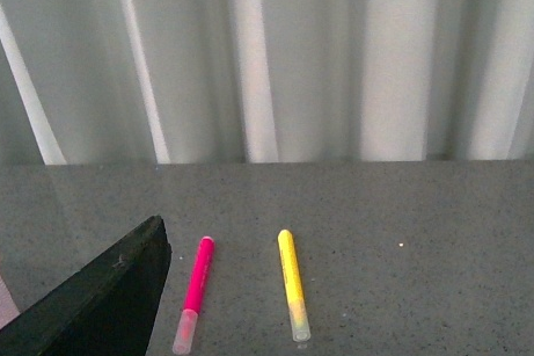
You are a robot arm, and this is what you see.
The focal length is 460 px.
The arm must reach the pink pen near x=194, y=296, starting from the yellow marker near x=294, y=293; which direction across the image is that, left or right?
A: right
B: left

B: left

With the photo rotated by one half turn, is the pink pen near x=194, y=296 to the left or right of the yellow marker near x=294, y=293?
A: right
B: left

A: right

